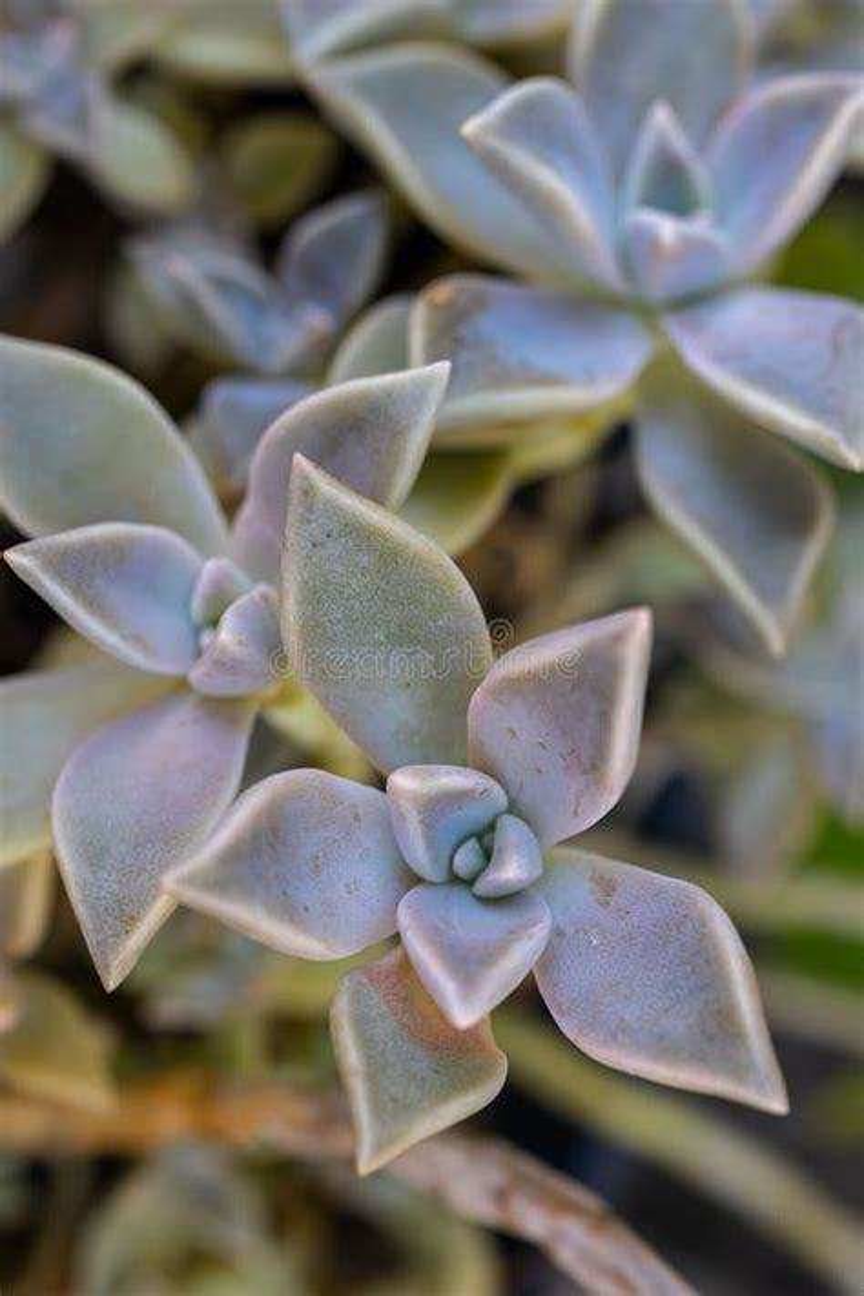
Prompt: Please tell me the depth of the thick fleshy leaf at pixel (378, 626) as seen from the camera. I need it in centimeters. Leave out the unit.
Response: 25.5

Prompt: camera to the succulent rosette at pixel (471, 844) distance pls
I need it in centimeters. Leave out the unit.
Response: 25.6

Prompt: The thick fleshy leaf at pixel (378, 626) and the succulent rosette at pixel (471, 844): distance in centimeters? Leave out the unit.
Response: 2.7

Prompt: The spot at pixel (560, 731) and the spot at pixel (844, 356): which of them is farther from the lens?
Response: spot at pixel (844, 356)

Prompt: What's the 3D distance the spot at pixel (558, 323) to the spot at pixel (560, 731) in centimeters? Leave out the unit.
Response: 7.7

Prompt: Estimate the distance that separates the spot at pixel (308, 498) and the spot at pixel (844, 356). I need it in centimeters. Leave out the unit.
Response: 7.9

Prompt: Which one is less deep in the scene, the spot at pixel (558, 323) or the spot at pixel (308, 498)?
Response: spot at pixel (308, 498)

